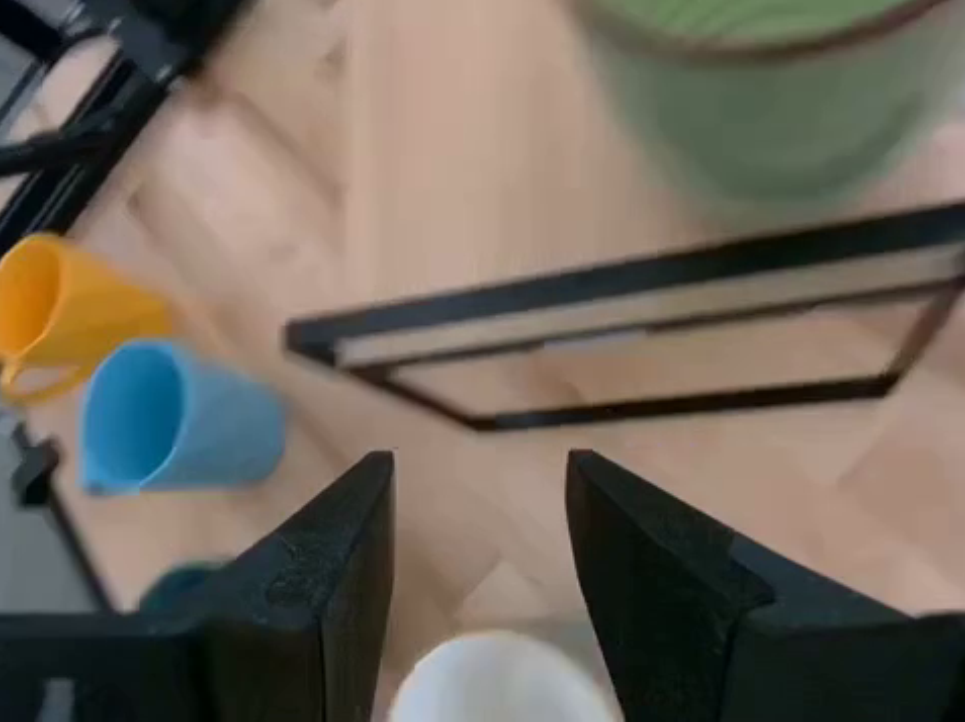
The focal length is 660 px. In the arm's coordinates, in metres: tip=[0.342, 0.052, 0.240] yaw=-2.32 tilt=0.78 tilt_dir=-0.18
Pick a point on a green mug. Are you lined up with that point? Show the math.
Green mug: at (787, 75)
Going straight down, the gripper lands at: (686, 523)
Offset right in the picture ~ 0.053 m
Offset up in the picture ~ 0.066 m
Picture right, in the arm's axes = (cos(yaw), sin(yaw)) = (cos(-2.32), sin(-2.32)) = (-0.681, -0.732)
Picture up, in the arm's axes = (-sin(yaw), cos(yaw)) = (0.732, -0.681)
Move = offset right * picture right + offset up * picture up = 0.053 * (-0.681, -0.732) + 0.066 * (0.732, -0.681) = (0.012, -0.084) m
Goal = tip + move = (0.342, 0.052) + (0.012, -0.084) = (0.354, -0.032) m
Length of the move = sqrt(0.012**2 + (-0.084)**2) = 0.085 m
Lined up (within 0.02 m)? 0.085 >= 0.02, so no
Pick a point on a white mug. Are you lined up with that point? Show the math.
White mug: at (496, 688)
Going straight down, the gripper lands at: (686, 523)
Offset right in the picture ~ -0.055 m
Offset up in the picture ~ -0.061 m
Picture right, in the arm's axes = (cos(yaw), sin(yaw)) = (cos(-2.32), sin(-2.32)) = (-0.681, -0.732)
Picture up, in the arm's axes = (-sin(yaw), cos(yaw)) = (0.732, -0.681)
Move = offset right * picture right + offset up * picture up = -0.055 * (-0.681, -0.732) + (-0.061) * (0.732, -0.681) = (-0.007, 0.082) m
Goal = tip + move = (0.342, 0.052) + (-0.007, 0.082) = (0.335, 0.134) m
Length of the move = sqrt((-0.007)**2 + 0.082**2) = 0.082 m
Lined up (within 0.02 m)? 0.082 >= 0.02, so no
